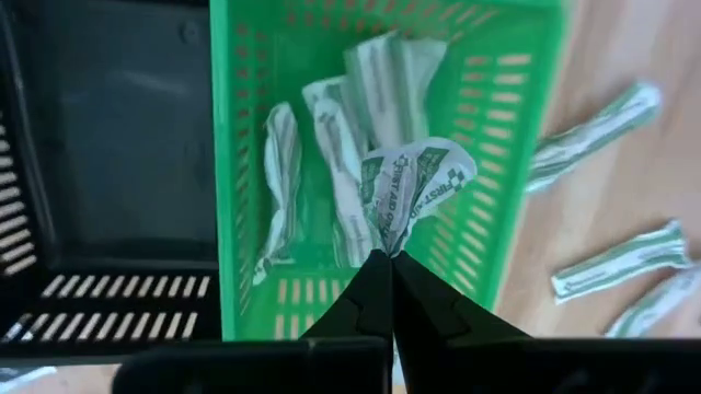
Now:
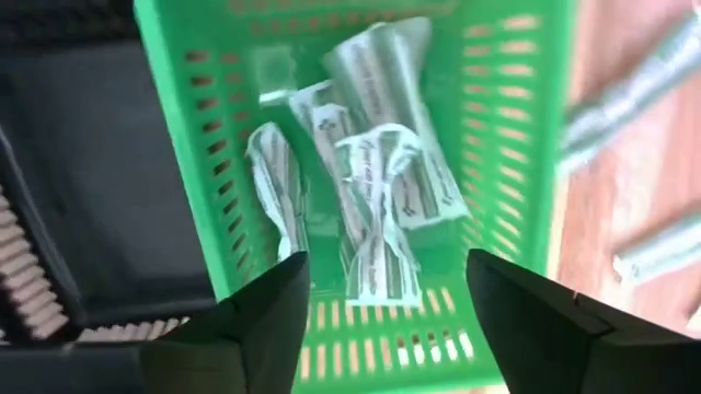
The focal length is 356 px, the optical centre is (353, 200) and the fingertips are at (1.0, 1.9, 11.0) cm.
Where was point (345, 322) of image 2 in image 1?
[320, 297]
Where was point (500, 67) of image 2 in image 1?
[492, 93]
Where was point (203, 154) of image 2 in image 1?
[233, 117]
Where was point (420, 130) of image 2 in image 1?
[416, 136]
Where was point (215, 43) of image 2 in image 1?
[257, 21]
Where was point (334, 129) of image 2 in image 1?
[334, 123]
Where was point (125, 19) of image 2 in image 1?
out of view
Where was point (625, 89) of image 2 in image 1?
[582, 133]
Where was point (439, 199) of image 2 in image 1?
[423, 196]
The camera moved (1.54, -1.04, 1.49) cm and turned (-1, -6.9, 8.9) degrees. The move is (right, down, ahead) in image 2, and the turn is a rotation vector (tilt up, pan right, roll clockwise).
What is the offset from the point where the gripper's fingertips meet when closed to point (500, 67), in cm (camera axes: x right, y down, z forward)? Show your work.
Match in image 1: (492, 93)
Lens distortion: small
Corrected for the turn = (492, 93) rotated by (1, 6.9, -8.9) degrees = (525, 55)
Shift in x = 525 − 500 = 25 px
Pixels from centre = 525 − 353 = 172 px
Depth = (focal length × move right − pixels from centre × move ahead) ÷ shift = (356 × 1.54 − 172 × 1.49) ÷ 25 = (548.24 − 256.28) ÷ 25 = 291.96 ÷ 25 = 11.7 cm
Right of the camera = (x − centre x) × depth ÷ focal length = (500 − 353) × 11.7 ÷ 356 = 4.8 cm
Down from the camera = (y − centre y) × depth ÷ focal length = (67 − 200) × 11.7 ÷ 356 = -4.4 cm
From the fingertips = (right, down, depth) − fingertips = (4.8, -4.4, 11.7) − (1.0, 1.9, 11.0) = (3.8, -6.3, 0.7) cm
If I closed now, would that point be between the fingertips? no
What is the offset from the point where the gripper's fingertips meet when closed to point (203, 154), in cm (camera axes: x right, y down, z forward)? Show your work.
Match in image 1: (233, 117)
Lens distortion: small
Corrected for the turn = (233, 117) rotated by (1, 6.9, -8.9) degrees = (267, 129)
Shift in x = 267 − 203 = 64 px
Pixels from centre = 267 − 353 = -86 px
Depth = (focal length × move right − pixels from centre × move ahead) ÷ shift = (356 × 1.54 − (-86) × 1.49) ÷ 64 = (548.24 − (-128.14)) ÷ 64 = 676.38 ÷ 64 = 10.6 cm
Right of the camera = (x − centre x) × depth ÷ focal length = (203 − 353) × 10.6 ÷ 356 = -4.5 cm
Down from the camera = (y − centre y) × depth ÷ focal length = (154 − 200) × 10.6 ÷ 356 = -1.4 cm
From the fingertips = (right, down, depth) − fingertips = (-4.5, -1.4, 10.6) − (1.0, 1.9, 11.0) = (-5.5, -3.3, -0.4) cm
If I closed now, would that point be between the fingertips? no
